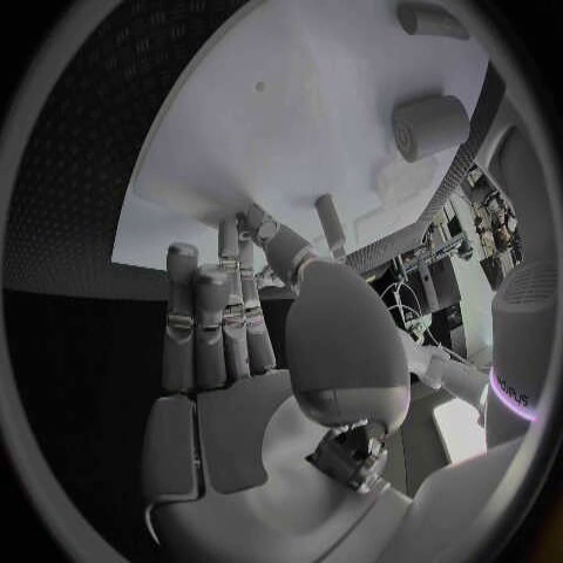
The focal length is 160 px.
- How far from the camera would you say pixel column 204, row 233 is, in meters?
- approximately 0.142 meters
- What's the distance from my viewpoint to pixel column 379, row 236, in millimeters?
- approximately 298 millimeters
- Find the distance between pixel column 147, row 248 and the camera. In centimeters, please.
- approximately 12.6 centimeters
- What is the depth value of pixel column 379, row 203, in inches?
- approximately 6.9 inches
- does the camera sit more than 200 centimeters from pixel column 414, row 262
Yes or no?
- no
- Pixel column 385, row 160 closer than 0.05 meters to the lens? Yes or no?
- no
